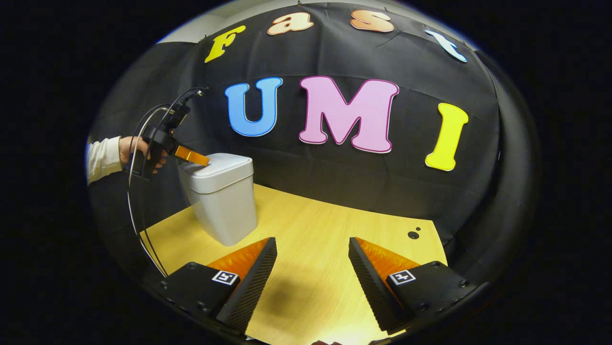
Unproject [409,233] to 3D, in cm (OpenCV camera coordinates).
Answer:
(42.1, 26.7, 49.3)

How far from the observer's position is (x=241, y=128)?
66.7 cm

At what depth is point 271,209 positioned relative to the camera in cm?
65.5

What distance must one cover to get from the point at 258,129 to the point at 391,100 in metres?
0.561

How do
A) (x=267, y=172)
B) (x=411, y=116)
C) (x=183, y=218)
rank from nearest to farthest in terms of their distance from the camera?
1. (x=411, y=116)
2. (x=183, y=218)
3. (x=267, y=172)

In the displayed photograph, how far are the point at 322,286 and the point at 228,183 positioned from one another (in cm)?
40.4

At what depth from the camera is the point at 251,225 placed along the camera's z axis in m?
0.501

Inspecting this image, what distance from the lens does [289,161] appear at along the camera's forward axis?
68.6 cm

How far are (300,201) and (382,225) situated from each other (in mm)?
402

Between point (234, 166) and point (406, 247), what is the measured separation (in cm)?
65.4

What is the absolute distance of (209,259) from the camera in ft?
1.106

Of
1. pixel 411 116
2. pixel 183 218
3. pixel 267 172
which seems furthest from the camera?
pixel 267 172

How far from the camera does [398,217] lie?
0.604 meters

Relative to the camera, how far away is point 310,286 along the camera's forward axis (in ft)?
1.010

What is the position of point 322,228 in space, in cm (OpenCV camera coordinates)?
(5.1, 22.2, 55.3)

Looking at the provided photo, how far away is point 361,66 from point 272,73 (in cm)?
36.3

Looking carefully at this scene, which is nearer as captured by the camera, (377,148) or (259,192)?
(377,148)

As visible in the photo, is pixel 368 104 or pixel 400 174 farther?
pixel 400 174

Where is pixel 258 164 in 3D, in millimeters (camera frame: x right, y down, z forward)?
(-259, -75, 764)

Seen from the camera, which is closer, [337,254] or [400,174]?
[337,254]

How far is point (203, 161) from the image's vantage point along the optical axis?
0.336m

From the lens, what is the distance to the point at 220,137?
2.516 feet

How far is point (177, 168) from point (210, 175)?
1.806 feet
